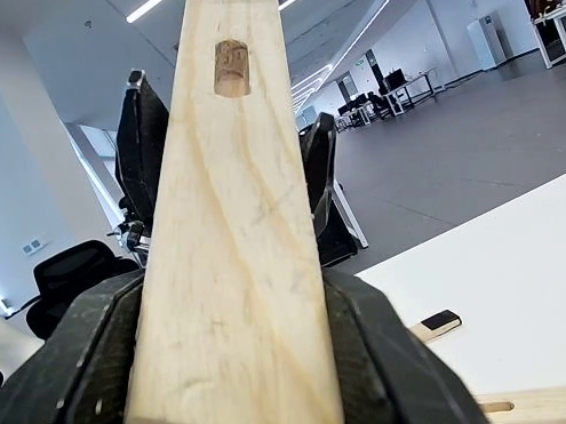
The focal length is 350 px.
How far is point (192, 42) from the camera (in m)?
0.116
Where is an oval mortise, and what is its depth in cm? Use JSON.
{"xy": [230, 68], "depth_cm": 11.0}
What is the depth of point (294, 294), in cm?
7.5
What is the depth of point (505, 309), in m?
0.392
